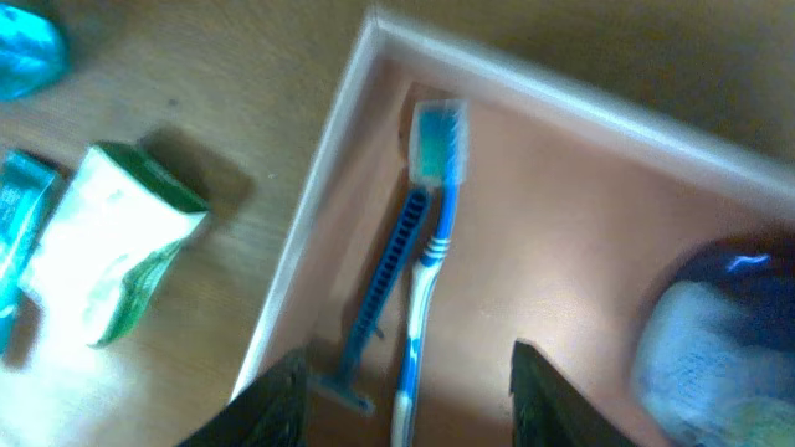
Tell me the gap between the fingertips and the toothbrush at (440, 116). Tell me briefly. Right now, the toothbrush at (440, 116) is 4.8 in from the gripper tips.
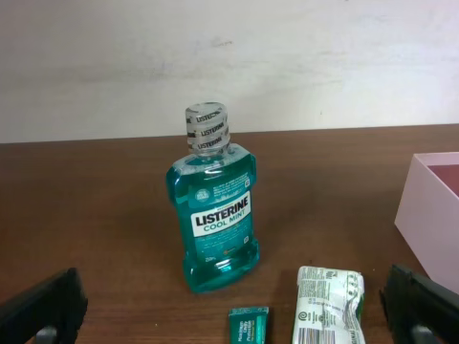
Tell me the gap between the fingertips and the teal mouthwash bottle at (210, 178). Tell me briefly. Right now, the teal mouthwash bottle at (210, 178) is 5.8 in from the gripper tips.
